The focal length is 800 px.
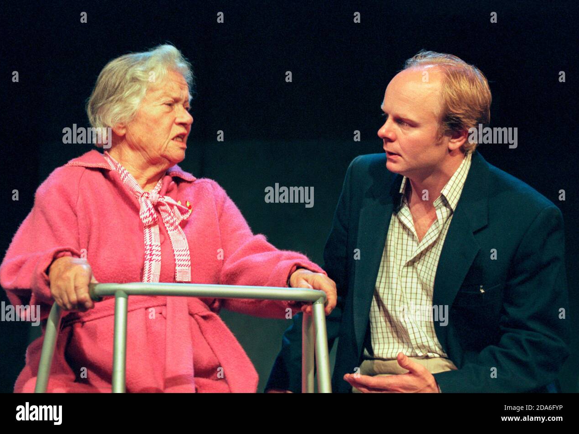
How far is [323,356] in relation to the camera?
190cm

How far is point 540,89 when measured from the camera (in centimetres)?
305

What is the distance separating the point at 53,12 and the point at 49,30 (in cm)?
7

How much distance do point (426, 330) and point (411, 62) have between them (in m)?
0.87

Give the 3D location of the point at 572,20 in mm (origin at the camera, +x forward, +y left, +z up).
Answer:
(2985, -1059, 737)

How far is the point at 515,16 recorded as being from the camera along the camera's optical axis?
118 inches

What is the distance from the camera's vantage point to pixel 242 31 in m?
3.03

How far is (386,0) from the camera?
3018 millimetres

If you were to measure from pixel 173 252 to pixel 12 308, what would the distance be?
870mm

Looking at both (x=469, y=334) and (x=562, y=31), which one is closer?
(x=469, y=334)

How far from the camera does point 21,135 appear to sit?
2.96m

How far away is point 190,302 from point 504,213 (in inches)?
38.2

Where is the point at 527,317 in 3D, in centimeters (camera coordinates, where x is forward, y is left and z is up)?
(230, -69, -29)

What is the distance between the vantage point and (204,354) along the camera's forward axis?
2160 mm

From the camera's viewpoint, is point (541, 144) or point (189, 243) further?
point (541, 144)

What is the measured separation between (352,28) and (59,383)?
175 cm

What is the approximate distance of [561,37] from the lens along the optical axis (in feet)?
9.79

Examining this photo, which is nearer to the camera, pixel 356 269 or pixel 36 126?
pixel 356 269

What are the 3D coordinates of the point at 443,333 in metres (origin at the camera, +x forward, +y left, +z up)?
(2.36, -0.46, -0.35)

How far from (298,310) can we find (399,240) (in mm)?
508
